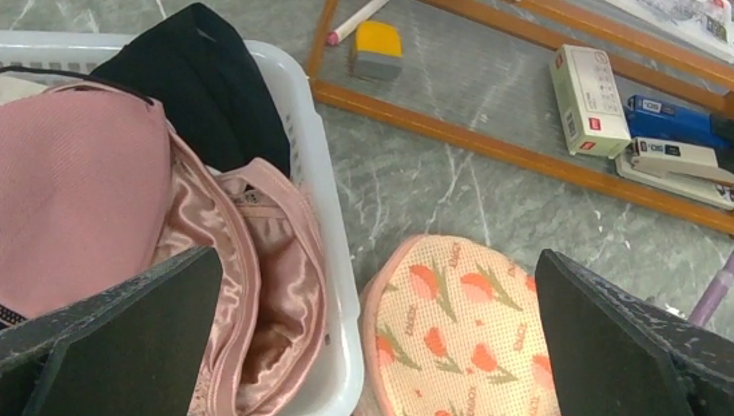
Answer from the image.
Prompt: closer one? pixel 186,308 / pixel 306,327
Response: Pixel 186,308.

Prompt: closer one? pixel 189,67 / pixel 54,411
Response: Pixel 54,411.

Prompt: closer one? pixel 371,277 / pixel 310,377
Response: Pixel 310,377.

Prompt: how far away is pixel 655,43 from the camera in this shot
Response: 44.6 cm.

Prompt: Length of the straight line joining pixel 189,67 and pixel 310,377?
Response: 20.4 cm.

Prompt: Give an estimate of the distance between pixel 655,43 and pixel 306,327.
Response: 35.3 cm.

